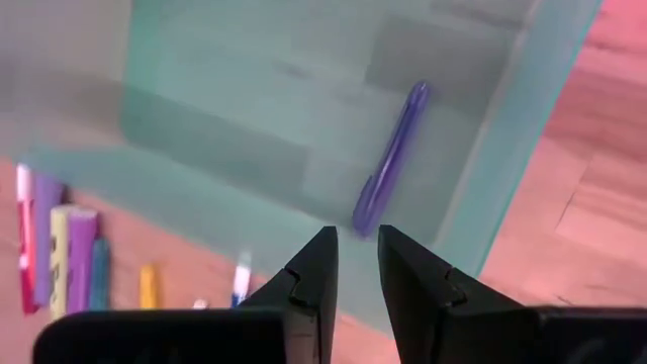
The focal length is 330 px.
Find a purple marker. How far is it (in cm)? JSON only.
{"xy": [382, 180], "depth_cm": 18.3}
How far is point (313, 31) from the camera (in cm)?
18.4
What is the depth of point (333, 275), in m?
0.085
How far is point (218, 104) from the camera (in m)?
0.209
